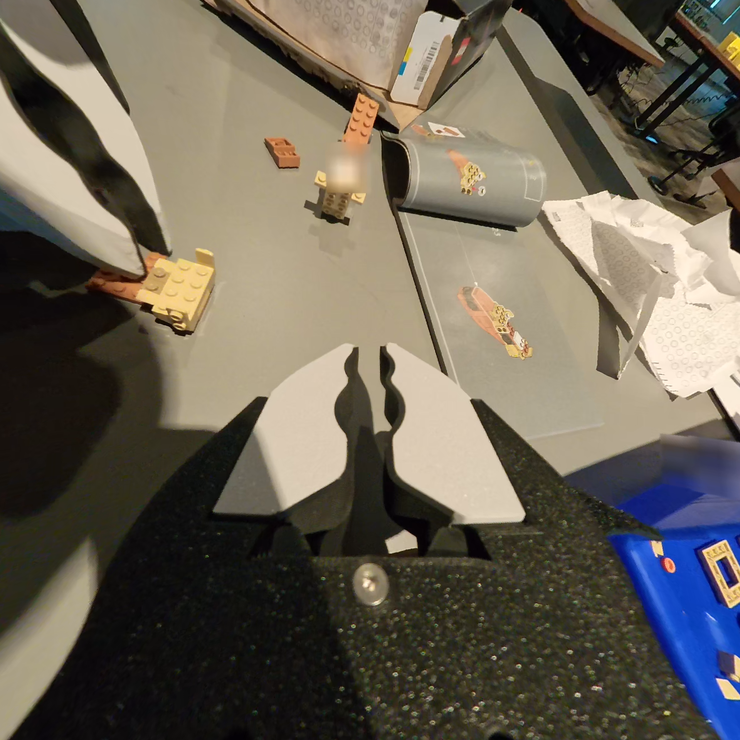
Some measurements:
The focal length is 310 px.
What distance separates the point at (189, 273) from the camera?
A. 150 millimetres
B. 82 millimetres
A
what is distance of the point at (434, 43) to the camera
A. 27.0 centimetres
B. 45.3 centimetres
A
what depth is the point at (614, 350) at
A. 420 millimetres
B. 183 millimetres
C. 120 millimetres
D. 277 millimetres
D
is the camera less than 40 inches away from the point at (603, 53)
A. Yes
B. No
B
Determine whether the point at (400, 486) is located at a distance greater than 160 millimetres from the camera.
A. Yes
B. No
B
